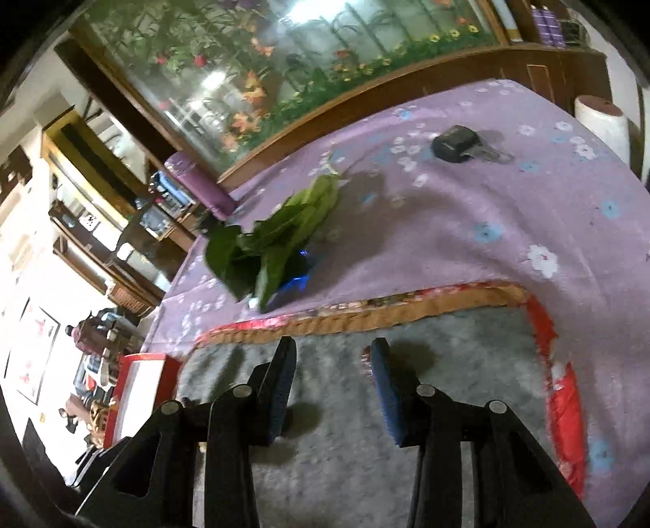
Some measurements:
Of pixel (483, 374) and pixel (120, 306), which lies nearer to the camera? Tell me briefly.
The nearer one is pixel (483, 374).
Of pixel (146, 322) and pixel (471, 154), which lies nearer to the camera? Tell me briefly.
The nearer one is pixel (471, 154).
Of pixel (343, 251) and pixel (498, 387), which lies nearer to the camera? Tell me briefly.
The nearer one is pixel (498, 387).
